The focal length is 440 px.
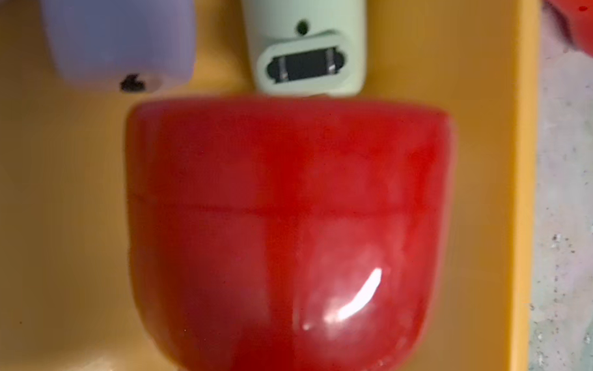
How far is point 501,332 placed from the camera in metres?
0.121

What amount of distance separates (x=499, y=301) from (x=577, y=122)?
155 millimetres

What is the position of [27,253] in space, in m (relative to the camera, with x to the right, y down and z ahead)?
(-0.080, 0.019, 0.125)

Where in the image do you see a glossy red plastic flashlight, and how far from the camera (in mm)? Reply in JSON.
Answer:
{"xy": [289, 256], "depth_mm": 52}

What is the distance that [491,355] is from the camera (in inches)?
4.87

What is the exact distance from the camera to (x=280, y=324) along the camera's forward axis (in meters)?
0.053

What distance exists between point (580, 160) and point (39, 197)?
0.825 feet

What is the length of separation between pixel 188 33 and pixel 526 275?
0.106 meters

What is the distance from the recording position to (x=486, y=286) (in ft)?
0.408

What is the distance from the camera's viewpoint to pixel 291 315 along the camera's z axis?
53 millimetres

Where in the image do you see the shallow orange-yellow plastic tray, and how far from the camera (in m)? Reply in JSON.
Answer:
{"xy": [516, 201], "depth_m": 0.117}

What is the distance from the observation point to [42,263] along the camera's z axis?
0.127 meters

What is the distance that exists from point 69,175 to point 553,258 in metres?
0.235

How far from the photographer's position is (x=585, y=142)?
0.240 m

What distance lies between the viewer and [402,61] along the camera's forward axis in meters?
0.143

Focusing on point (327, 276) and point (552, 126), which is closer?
point (327, 276)

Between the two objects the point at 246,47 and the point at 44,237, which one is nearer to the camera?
the point at 44,237

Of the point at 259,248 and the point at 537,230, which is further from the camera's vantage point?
the point at 537,230

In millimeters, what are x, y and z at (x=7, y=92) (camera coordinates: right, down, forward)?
(-80, -23, 124)
